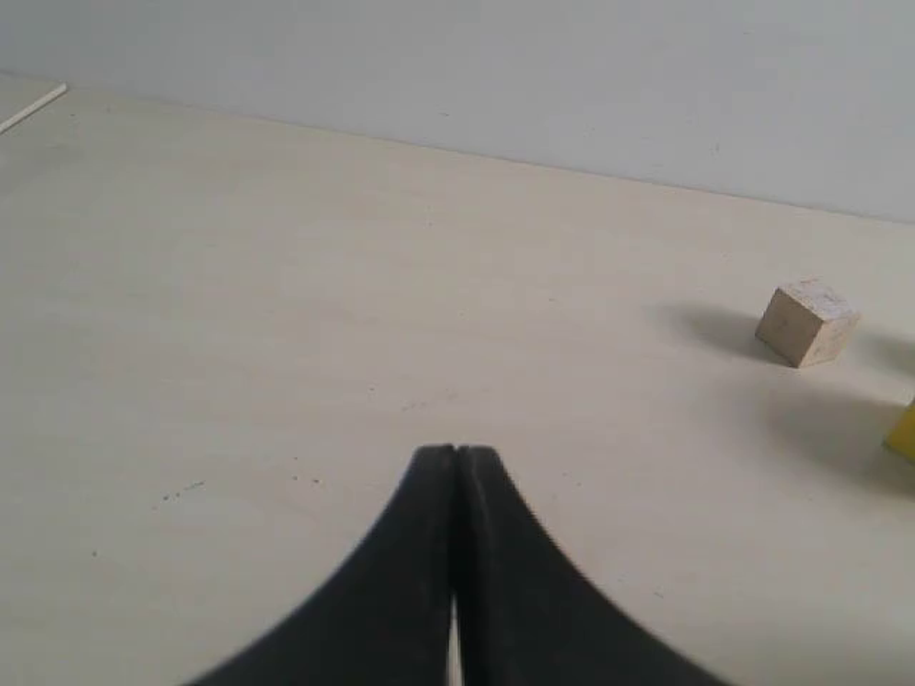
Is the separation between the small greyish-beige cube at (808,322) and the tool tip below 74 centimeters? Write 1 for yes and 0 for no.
1
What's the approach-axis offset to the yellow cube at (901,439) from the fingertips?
24.9 centimeters
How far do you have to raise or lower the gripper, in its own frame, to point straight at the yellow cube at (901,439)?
down by 13.7 centimeters
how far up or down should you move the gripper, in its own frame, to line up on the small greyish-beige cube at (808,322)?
down by 9.2 centimeters
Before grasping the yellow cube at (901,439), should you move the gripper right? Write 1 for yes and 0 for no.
1
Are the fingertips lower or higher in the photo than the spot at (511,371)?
lower
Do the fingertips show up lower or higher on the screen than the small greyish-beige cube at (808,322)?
lower
